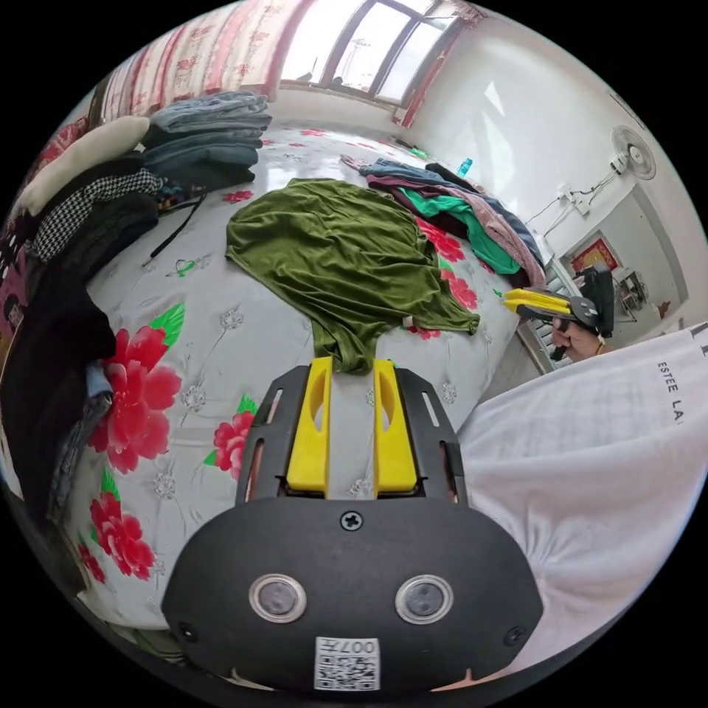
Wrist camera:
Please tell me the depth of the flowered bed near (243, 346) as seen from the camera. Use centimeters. Somewhere near 24.5 cm.
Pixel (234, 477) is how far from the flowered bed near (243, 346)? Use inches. Roughly 6.3 in.
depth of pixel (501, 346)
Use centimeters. I'd say 40.6 cm.
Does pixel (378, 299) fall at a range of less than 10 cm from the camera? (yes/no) no
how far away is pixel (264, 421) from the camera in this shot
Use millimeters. I'd say 79 mm.
